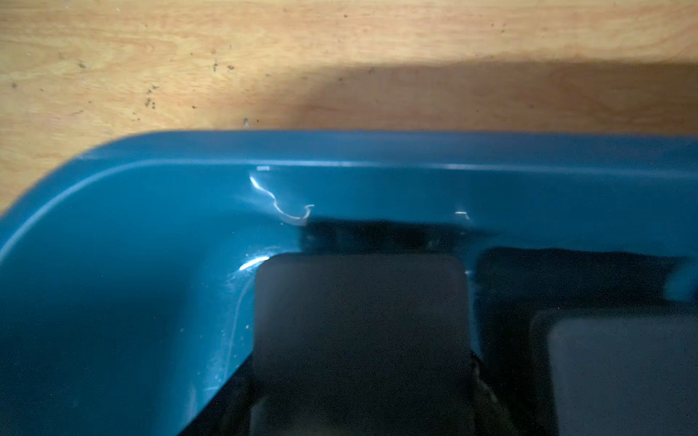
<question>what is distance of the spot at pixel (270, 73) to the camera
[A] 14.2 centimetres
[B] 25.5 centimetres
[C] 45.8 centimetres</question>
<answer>A</answer>
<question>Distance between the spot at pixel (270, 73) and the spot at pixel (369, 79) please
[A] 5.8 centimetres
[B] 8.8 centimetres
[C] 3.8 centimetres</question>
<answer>A</answer>
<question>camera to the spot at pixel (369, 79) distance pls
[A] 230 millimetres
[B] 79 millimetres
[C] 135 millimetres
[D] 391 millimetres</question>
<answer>C</answer>
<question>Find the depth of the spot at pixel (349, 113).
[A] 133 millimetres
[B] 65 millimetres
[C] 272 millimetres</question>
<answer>A</answer>
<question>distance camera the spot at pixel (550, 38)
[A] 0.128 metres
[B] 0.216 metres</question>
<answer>A</answer>
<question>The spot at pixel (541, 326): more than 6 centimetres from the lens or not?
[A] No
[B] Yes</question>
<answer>B</answer>
